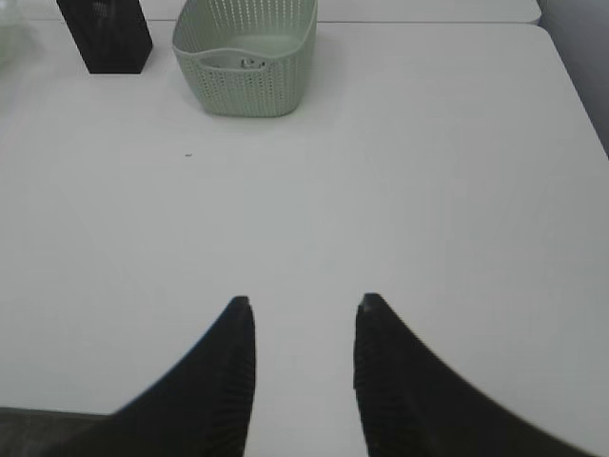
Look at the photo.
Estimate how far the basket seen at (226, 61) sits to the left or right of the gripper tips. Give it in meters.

0.073 meters left

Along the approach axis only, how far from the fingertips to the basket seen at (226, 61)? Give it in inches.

17.1 inches

